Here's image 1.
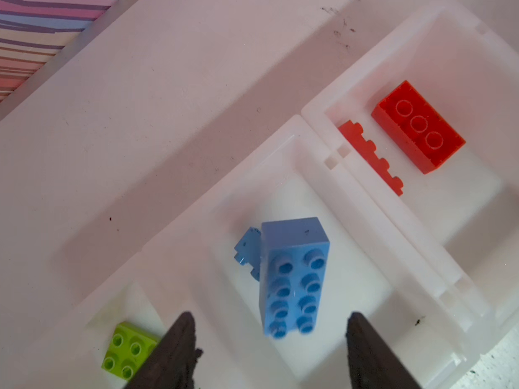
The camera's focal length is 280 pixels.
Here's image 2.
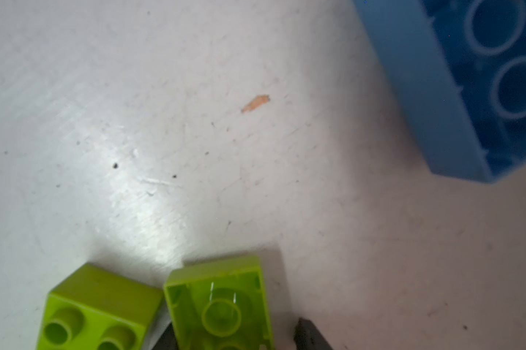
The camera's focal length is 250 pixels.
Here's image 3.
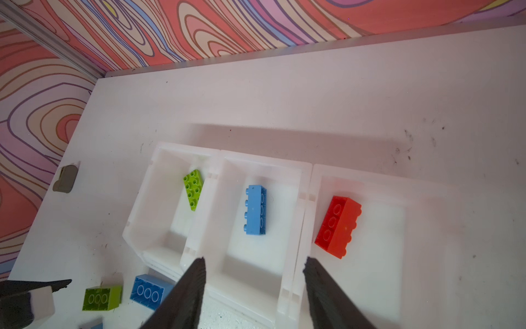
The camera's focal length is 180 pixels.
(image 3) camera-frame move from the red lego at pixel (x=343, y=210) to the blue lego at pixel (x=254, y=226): 4.1 inches left, 1.1 inches down and 1.3 inches forward
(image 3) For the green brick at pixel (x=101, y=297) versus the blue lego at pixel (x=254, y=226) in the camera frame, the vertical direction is down.
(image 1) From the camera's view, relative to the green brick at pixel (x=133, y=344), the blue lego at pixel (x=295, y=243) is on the right.
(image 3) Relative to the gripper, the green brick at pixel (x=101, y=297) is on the left.
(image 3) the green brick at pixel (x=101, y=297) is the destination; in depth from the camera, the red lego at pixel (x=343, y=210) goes farther
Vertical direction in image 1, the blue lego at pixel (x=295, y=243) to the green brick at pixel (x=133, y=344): down.
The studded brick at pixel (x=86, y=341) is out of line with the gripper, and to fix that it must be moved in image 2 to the right.
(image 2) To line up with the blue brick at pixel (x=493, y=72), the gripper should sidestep right.
